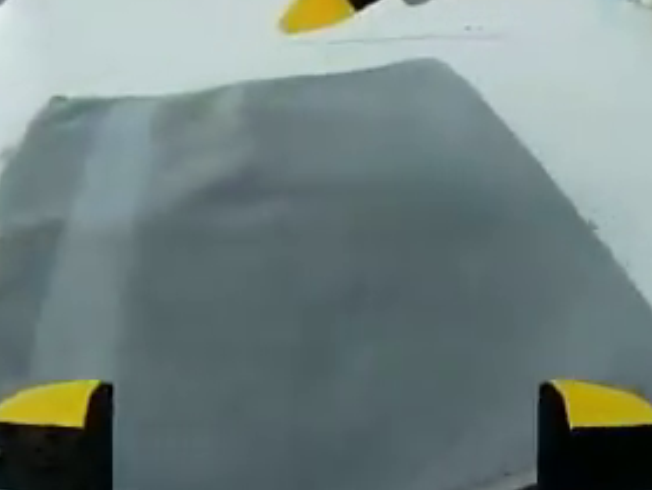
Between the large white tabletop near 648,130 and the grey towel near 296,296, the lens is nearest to the grey towel.
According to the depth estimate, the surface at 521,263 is 9.7 in from the camera.
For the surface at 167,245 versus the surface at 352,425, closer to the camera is the surface at 352,425.
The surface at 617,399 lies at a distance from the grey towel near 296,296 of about 6.3 in.
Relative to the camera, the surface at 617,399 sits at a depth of 3.8 in.
